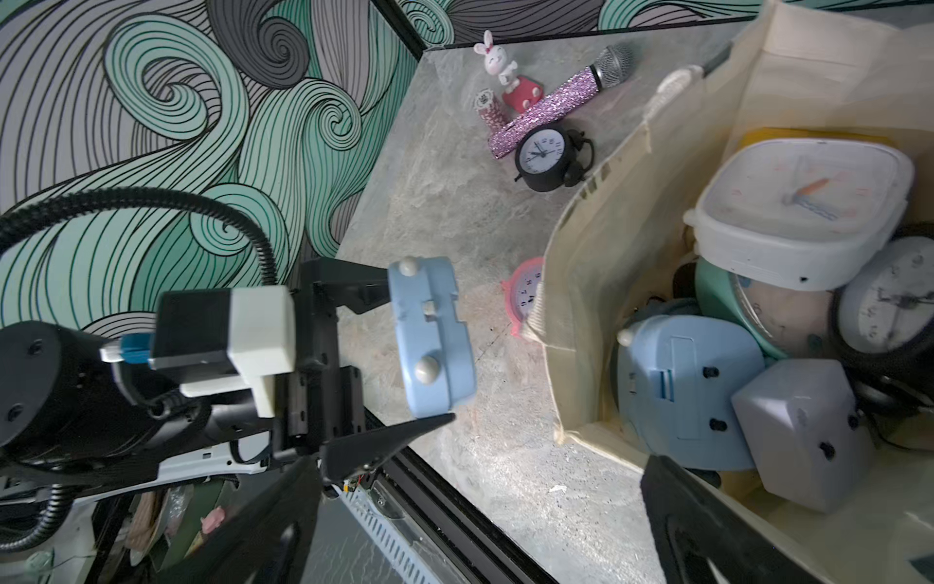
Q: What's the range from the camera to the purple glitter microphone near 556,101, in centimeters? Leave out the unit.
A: 51.8
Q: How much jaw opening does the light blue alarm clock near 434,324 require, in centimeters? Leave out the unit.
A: 4.0
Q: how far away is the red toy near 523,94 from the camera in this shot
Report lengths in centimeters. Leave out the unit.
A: 57.9
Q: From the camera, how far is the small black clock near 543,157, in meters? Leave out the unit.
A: 0.499
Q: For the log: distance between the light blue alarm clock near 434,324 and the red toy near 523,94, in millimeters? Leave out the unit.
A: 529
